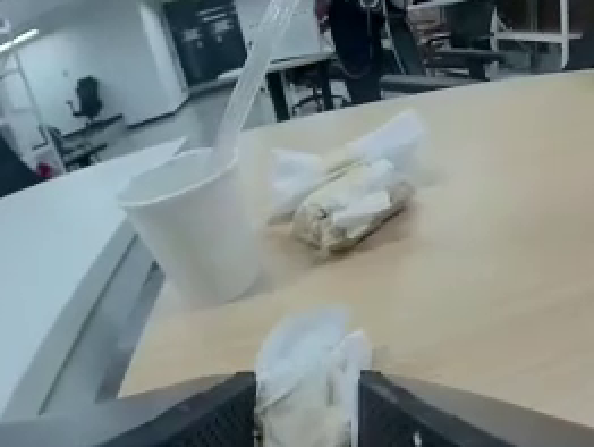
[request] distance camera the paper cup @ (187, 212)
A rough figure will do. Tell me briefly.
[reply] The range from the camera to the paper cup @ (187, 212) is 16 cm.
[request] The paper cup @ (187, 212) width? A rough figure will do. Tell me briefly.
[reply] The real-world width of the paper cup @ (187, 212) is close to 5 cm.
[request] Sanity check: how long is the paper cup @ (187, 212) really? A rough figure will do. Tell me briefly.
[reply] Tip to tip, the paper cup @ (187, 212) measures about 9 cm.
